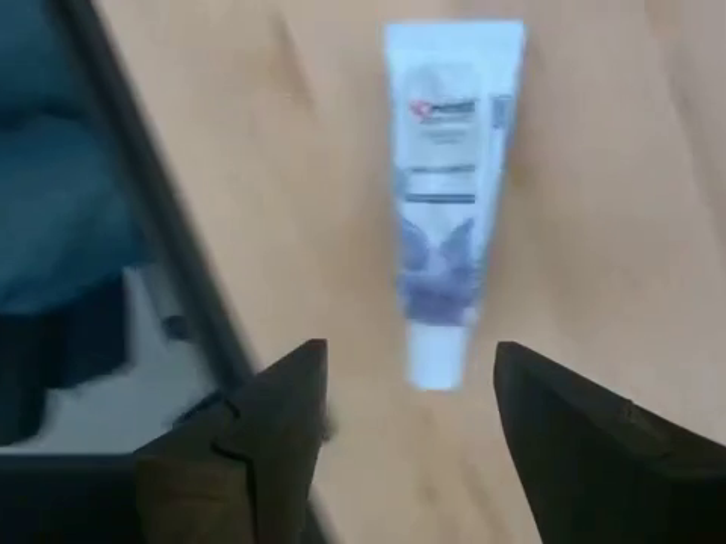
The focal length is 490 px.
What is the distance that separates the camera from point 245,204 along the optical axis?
0.546 ft

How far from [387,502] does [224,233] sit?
113mm

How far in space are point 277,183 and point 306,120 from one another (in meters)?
0.022

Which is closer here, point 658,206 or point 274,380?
point 274,380

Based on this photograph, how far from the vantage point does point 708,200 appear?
13.1 cm

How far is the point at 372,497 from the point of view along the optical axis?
7.07 inches

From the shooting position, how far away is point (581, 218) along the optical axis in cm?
14.1

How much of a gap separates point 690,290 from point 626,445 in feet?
0.323

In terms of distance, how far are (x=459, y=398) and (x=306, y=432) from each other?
0.091 m

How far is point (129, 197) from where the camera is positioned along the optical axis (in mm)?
176

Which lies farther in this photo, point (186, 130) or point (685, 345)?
point (186, 130)

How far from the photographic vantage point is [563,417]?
2.94 inches

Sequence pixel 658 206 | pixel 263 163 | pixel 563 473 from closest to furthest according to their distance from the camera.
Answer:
pixel 563 473 < pixel 658 206 < pixel 263 163

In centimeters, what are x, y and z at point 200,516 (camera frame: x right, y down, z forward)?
(-1.5, 2.2, 4.5)

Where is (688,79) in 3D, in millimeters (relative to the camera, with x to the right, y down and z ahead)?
(86, -51, 127)

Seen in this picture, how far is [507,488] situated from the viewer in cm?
16.5

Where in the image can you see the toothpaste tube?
(446, 197)

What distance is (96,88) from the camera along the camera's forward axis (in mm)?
169
